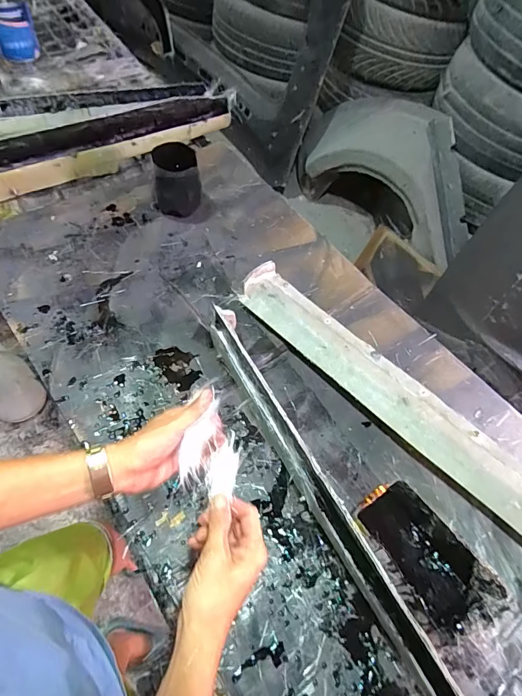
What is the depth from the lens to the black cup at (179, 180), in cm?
91.1
